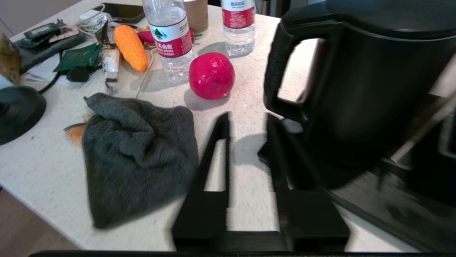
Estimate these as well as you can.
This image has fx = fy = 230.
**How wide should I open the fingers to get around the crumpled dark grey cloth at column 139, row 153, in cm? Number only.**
17.0

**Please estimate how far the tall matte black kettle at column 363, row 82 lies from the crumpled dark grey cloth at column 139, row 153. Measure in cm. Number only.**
29.0

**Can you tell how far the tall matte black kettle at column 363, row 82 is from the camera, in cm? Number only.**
23.2

